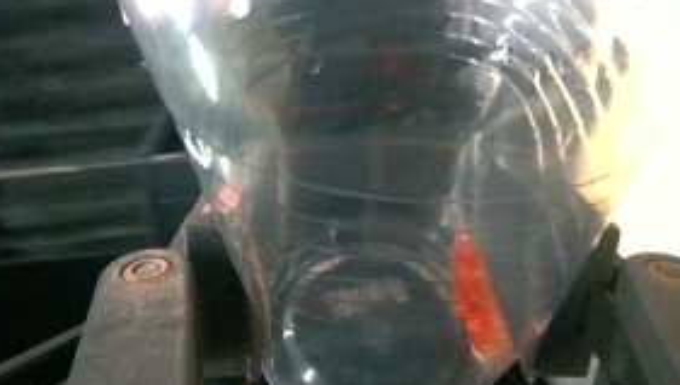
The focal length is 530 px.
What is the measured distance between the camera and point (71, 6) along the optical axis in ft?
5.677

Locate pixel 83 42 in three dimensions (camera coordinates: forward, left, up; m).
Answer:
(1.768, 0.894, 0.522)

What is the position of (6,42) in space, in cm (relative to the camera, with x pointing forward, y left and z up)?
(173.4, 115.0, 51.6)

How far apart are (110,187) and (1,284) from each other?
814mm

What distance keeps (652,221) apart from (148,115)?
5.843ft

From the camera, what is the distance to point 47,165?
1.878 meters

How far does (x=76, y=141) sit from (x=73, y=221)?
31.1 cm

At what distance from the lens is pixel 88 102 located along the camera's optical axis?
1826 millimetres

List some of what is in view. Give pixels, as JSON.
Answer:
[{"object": "clear plastic cup", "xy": [385, 175]}]

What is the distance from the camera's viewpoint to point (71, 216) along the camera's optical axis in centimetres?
194.3

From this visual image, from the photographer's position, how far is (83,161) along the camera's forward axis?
6.181 ft

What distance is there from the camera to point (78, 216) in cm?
194.6

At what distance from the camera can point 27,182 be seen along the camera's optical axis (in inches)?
74.29

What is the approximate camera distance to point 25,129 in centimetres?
182.9
